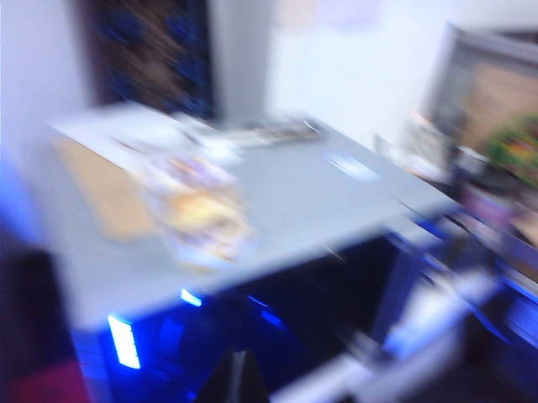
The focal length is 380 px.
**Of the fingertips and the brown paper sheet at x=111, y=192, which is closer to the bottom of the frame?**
The fingertips.

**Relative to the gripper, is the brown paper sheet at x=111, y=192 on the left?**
yes

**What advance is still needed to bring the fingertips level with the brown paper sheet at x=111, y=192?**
298mm.

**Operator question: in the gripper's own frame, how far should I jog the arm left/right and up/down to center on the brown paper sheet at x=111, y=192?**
Left 170mm, down 110mm.

